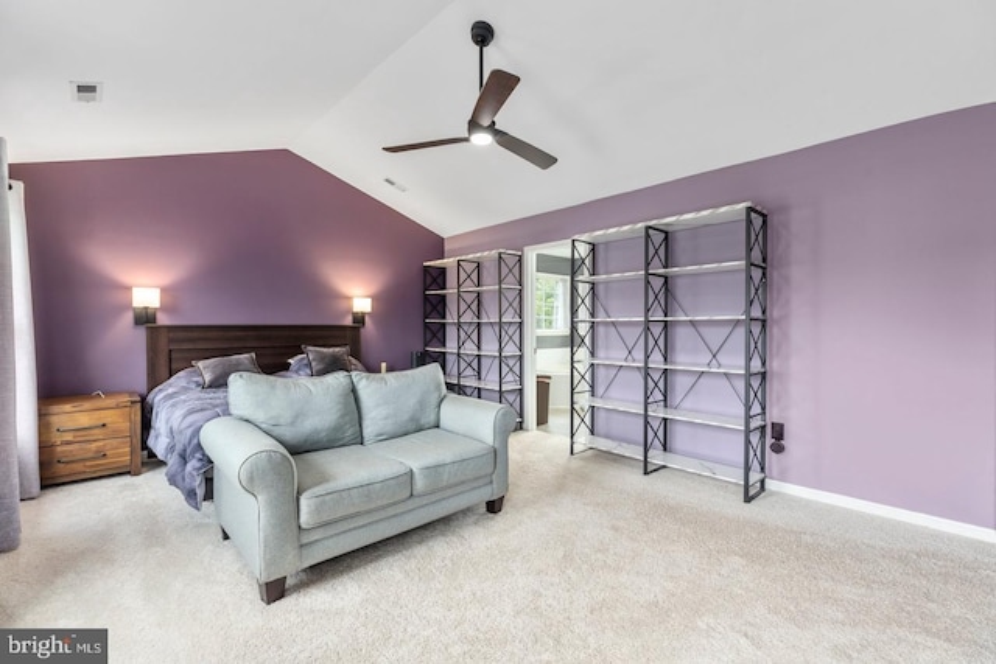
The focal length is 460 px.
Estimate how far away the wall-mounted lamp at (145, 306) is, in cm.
424.6
